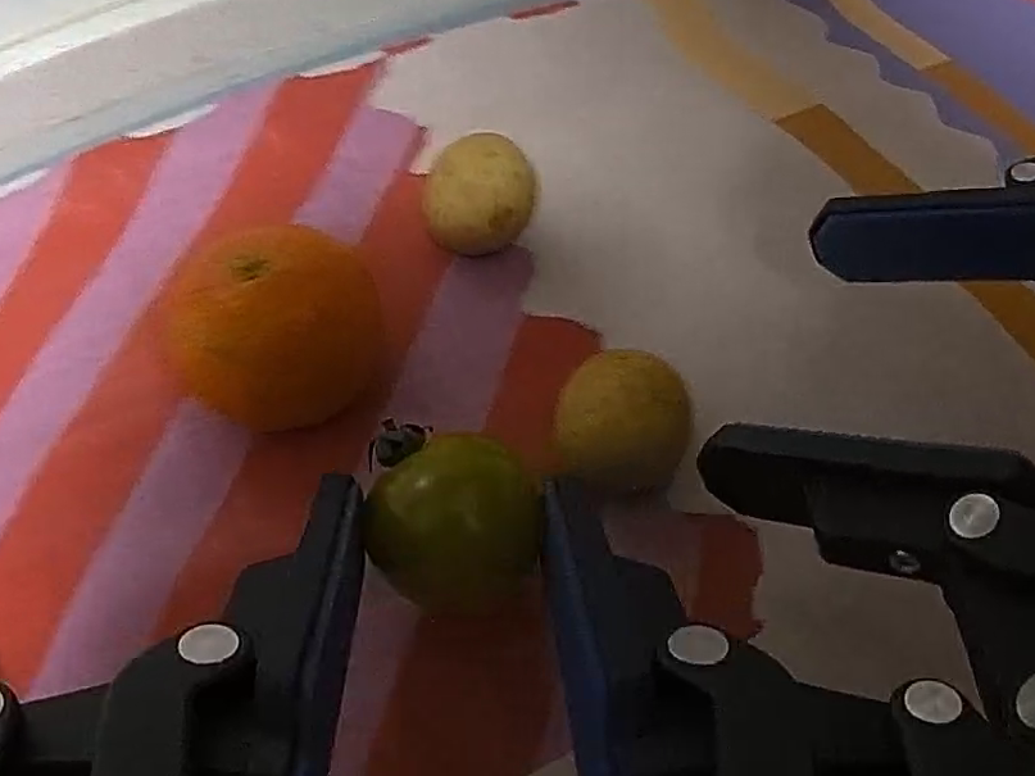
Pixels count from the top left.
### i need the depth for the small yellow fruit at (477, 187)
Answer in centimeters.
17.6 cm, roughly.

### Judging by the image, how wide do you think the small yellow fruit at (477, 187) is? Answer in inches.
About 1.0 in across.

